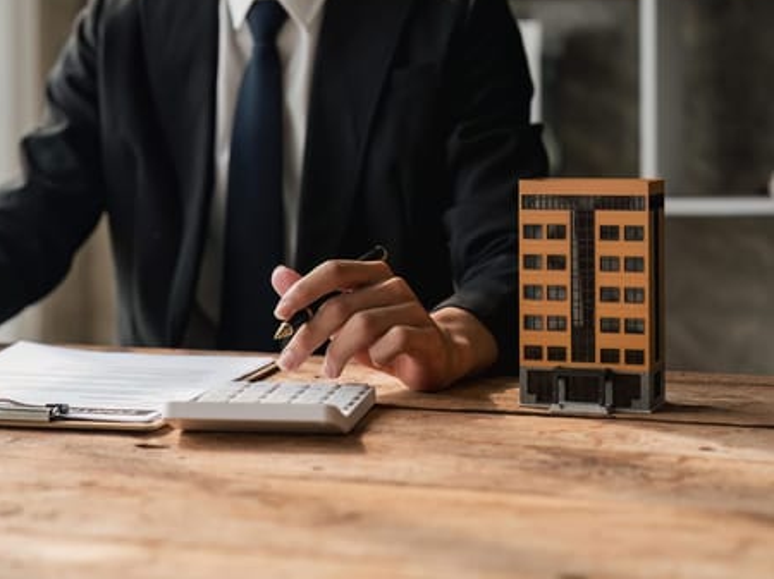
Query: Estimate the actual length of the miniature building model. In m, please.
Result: Roughly 0.15m.
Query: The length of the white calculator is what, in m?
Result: Roughly 0.13m.
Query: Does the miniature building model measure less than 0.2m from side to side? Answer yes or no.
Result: Yes.
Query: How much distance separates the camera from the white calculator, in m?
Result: Roughly 1.41m.
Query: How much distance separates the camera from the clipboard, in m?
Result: Roughly 1.60m.
